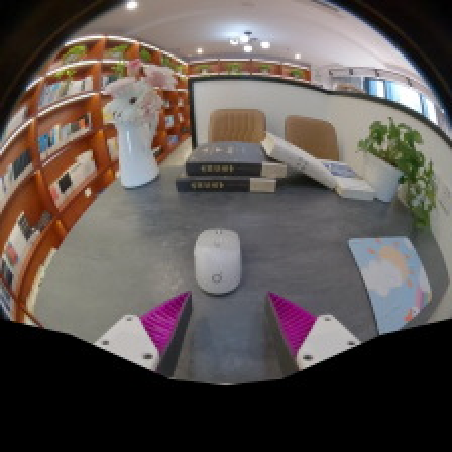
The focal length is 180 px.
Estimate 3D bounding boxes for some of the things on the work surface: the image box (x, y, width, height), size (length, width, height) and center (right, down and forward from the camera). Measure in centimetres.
white computer mouse: [194, 228, 48, 67]; [9.1, 5.9, 3.9]; [-1.0, 4.5, 23.4] cm

